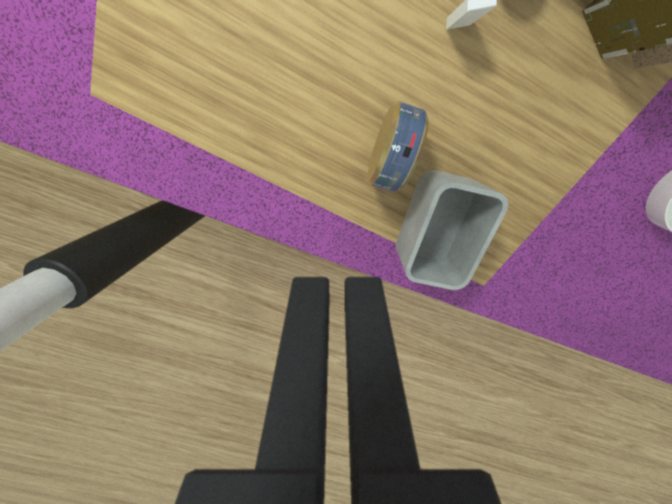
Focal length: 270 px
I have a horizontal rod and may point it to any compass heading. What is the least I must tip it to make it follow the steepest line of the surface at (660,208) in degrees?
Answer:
86 deg
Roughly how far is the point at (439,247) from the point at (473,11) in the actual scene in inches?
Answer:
9.8 in
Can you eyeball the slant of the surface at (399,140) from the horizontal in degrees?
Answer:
14 deg
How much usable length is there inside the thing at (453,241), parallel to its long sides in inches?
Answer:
4.4 in
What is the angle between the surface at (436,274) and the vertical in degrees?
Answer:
0 deg
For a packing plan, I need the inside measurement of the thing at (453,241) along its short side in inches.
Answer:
2.7 in
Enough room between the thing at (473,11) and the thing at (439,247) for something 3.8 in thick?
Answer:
yes
